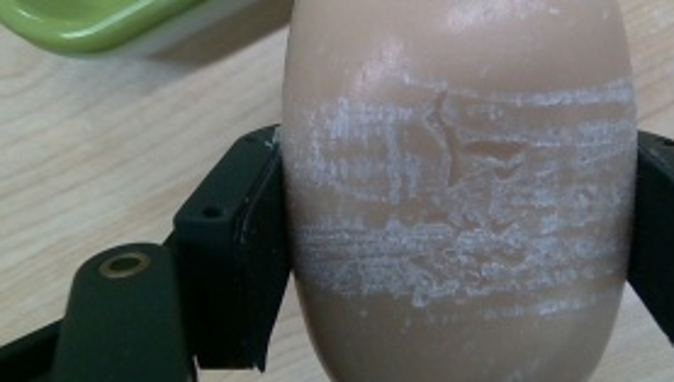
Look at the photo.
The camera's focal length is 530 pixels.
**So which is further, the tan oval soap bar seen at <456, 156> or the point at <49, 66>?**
The point at <49, 66>.

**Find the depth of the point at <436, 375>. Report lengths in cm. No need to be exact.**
Around 7cm.

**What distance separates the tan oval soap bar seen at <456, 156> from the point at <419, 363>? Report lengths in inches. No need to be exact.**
Around 1in.

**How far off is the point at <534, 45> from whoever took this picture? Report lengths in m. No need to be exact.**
Around 0.06m.

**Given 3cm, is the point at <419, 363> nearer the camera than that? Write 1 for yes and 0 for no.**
0

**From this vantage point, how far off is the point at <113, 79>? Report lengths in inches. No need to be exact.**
Around 6in.

